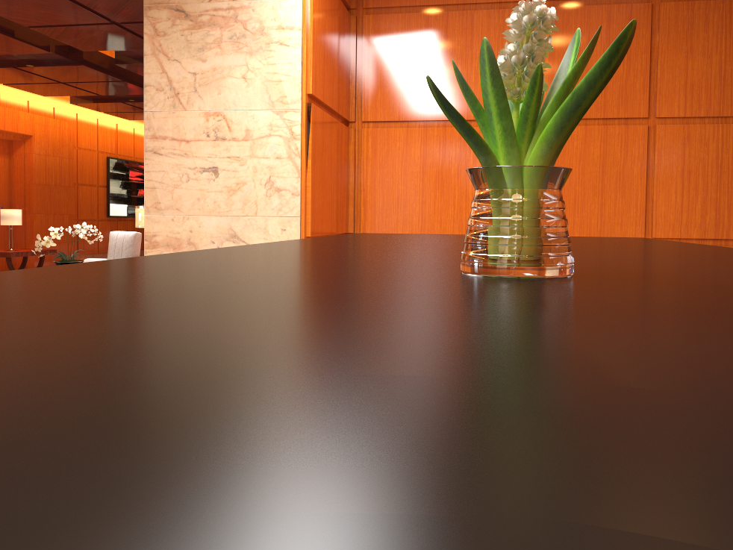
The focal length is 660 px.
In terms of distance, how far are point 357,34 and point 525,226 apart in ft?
14.5

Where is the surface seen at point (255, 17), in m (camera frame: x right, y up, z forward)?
(-0.62, 1.43, 3.63)

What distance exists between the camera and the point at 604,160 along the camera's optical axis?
175 inches

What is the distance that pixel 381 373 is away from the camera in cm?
22

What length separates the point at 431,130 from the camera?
461 centimetres

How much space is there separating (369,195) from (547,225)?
164 inches

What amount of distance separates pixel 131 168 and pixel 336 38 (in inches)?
547

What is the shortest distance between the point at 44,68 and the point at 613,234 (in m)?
8.38

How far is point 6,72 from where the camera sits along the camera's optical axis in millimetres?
9663

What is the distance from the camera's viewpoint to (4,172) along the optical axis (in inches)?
508

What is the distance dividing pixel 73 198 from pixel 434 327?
15447 millimetres

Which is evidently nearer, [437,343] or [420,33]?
[437,343]

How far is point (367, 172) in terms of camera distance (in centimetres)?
472

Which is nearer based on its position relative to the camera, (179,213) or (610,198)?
(179,213)

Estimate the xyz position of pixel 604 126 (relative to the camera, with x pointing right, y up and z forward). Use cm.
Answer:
(160, 100, 442)

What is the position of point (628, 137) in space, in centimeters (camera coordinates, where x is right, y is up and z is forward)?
(175, 92, 439)

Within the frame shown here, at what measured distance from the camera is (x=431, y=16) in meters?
4.55

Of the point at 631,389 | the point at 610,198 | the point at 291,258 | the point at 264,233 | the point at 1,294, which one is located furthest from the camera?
the point at 610,198

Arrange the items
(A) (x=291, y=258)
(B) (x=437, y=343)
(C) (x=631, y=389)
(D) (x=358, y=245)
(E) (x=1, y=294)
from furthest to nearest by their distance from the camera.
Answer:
1. (D) (x=358, y=245)
2. (A) (x=291, y=258)
3. (E) (x=1, y=294)
4. (B) (x=437, y=343)
5. (C) (x=631, y=389)

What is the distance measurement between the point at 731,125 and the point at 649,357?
4728mm

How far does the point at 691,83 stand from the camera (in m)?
4.30

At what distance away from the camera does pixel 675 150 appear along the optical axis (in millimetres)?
4350

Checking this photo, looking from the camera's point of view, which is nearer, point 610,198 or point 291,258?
point 291,258
